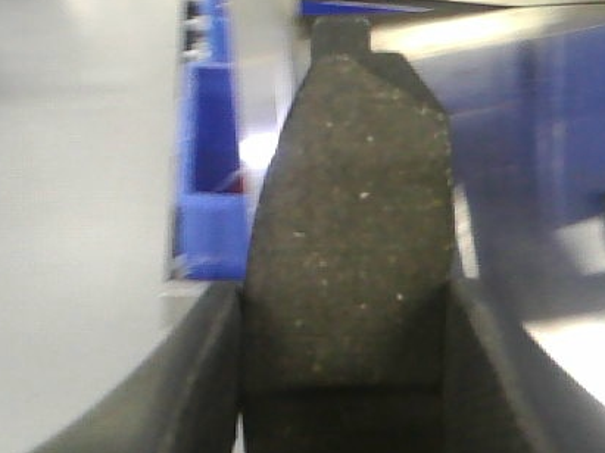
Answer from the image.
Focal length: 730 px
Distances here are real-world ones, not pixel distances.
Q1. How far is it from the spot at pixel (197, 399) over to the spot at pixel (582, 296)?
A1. 36.8 cm

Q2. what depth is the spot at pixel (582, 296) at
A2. 41.4 cm

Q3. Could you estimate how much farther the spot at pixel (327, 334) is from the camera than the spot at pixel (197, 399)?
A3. 2.4 cm

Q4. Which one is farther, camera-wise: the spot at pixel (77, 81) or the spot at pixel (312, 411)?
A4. The spot at pixel (77, 81)

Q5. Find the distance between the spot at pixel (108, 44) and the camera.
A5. 220.0 cm

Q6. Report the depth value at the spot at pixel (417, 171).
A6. 11.8 cm

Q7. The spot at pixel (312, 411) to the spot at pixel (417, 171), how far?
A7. 4.1 cm

